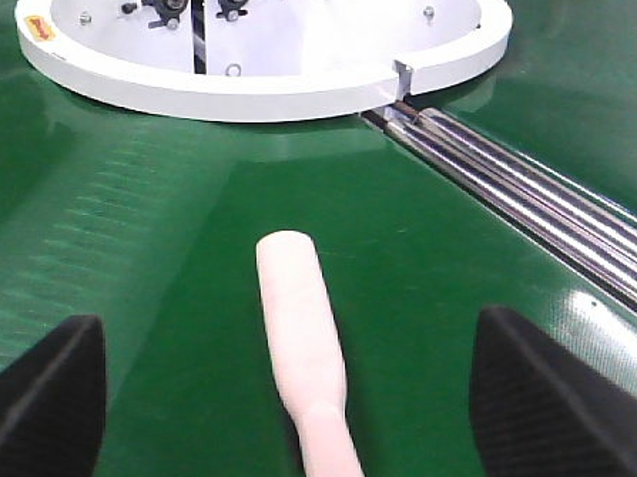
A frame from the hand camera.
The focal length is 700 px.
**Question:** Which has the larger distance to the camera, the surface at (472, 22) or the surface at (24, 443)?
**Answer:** surface at (472, 22)

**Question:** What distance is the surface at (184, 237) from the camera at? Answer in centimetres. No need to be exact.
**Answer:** 55

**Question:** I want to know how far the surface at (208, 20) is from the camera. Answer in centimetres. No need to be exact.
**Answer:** 116

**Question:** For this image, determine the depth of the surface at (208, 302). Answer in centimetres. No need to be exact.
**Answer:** 49

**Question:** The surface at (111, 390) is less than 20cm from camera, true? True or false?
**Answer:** False.

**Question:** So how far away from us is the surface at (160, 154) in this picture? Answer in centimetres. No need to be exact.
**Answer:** 64

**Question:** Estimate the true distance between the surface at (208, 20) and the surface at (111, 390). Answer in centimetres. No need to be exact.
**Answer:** 87

